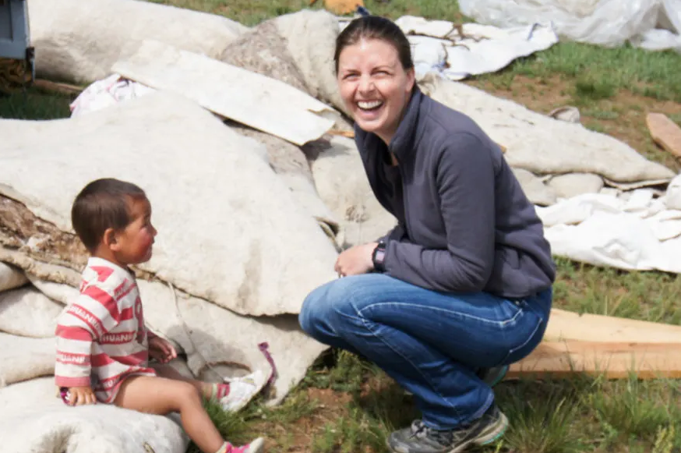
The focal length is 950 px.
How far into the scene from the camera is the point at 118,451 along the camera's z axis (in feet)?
9.21

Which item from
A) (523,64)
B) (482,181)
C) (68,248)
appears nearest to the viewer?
(482,181)

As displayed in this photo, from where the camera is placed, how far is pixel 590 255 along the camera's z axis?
5.09 meters

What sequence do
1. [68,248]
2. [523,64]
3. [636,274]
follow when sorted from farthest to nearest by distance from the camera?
[523,64], [636,274], [68,248]

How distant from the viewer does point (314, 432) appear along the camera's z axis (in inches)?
138

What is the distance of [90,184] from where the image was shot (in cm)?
315

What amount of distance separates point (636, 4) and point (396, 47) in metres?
7.01

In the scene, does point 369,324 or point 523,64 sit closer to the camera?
point 369,324

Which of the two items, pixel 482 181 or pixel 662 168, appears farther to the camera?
pixel 662 168

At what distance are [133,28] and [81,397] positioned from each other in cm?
454

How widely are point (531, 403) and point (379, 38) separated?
1.54m

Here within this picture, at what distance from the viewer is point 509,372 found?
3814mm

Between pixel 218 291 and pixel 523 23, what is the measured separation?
6526mm

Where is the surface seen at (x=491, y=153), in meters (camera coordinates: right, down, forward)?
(0.47, -0.23, 2.95)

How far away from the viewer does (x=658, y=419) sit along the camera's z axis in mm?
3428

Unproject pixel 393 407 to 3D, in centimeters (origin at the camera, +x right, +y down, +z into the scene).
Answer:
(20, 69, 359)

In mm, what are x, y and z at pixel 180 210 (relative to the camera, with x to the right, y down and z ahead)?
(-675, -66, 3978)

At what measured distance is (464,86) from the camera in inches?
272

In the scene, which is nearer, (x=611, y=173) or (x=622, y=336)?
(x=622, y=336)

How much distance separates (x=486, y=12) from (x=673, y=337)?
612cm

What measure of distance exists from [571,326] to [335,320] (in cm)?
149

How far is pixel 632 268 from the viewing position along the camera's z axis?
507cm

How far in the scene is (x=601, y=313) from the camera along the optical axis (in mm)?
4554
